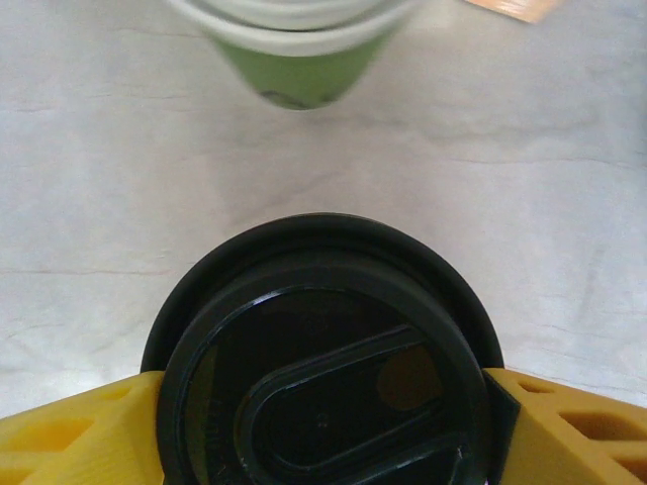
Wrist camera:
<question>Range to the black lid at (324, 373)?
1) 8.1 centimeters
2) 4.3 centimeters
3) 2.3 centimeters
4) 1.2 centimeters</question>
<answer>1)</answer>
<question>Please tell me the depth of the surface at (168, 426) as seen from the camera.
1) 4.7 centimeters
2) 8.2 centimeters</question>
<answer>2)</answer>
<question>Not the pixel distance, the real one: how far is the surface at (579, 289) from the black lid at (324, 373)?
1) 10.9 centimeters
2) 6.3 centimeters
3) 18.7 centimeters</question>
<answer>3)</answer>
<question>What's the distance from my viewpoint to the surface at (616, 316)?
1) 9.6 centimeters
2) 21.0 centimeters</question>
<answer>2)</answer>
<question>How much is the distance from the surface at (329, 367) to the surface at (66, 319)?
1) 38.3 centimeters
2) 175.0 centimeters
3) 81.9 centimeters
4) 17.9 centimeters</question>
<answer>4)</answer>
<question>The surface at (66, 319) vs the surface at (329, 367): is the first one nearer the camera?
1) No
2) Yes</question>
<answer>1)</answer>
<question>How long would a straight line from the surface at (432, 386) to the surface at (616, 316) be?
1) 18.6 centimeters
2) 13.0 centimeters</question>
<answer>1)</answer>
